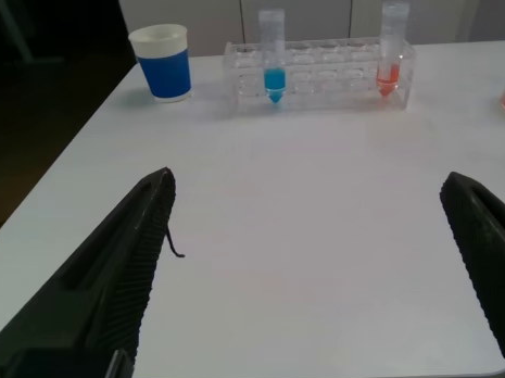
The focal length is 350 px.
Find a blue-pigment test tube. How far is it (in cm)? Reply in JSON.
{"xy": [270, 15], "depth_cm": 41.4}
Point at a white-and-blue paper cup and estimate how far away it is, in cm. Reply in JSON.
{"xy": [159, 41], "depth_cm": 45.3}
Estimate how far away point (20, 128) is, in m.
2.059
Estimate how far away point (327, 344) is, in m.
0.230
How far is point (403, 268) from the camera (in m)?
0.272
